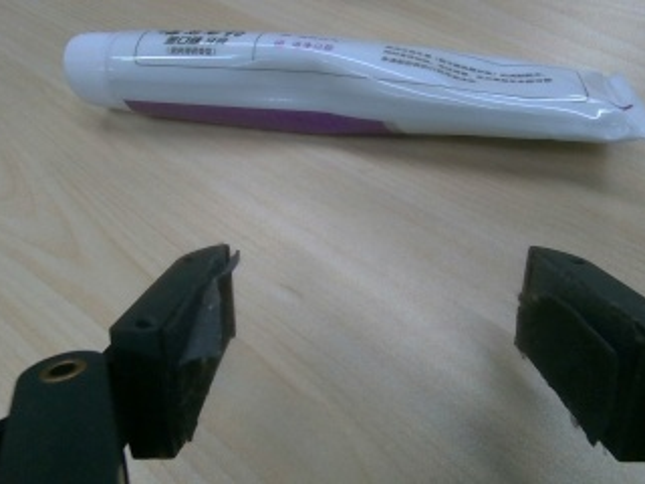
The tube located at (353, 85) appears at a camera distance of 141 mm.
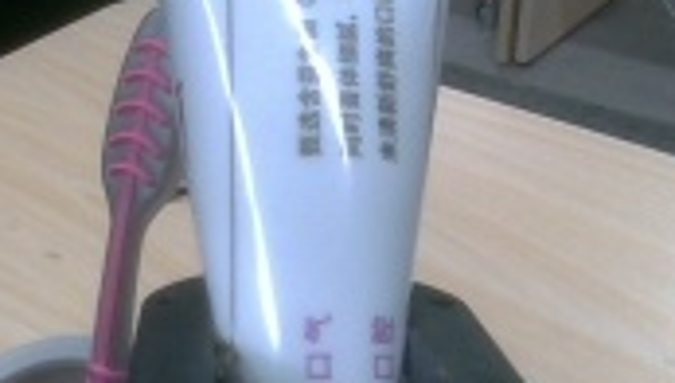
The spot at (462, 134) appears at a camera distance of 405 mm.
